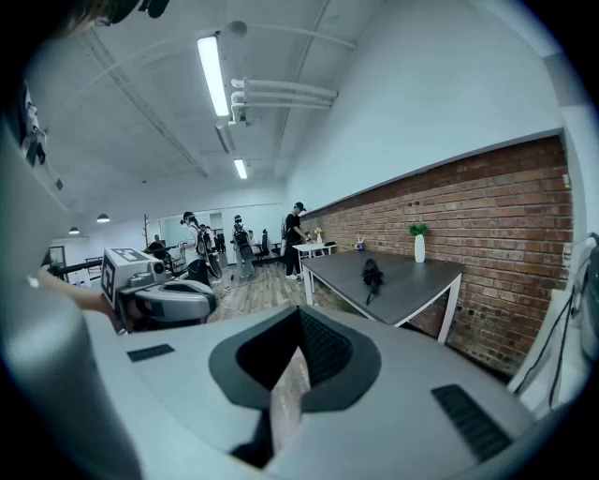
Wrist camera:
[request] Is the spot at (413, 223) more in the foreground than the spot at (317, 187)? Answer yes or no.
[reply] Yes.
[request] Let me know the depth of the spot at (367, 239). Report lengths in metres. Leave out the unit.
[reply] 1.62
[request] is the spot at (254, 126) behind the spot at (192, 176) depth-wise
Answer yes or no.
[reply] No.
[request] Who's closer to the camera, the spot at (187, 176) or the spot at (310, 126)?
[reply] spot at (310, 126)
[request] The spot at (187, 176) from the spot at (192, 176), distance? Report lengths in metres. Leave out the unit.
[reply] 0.20
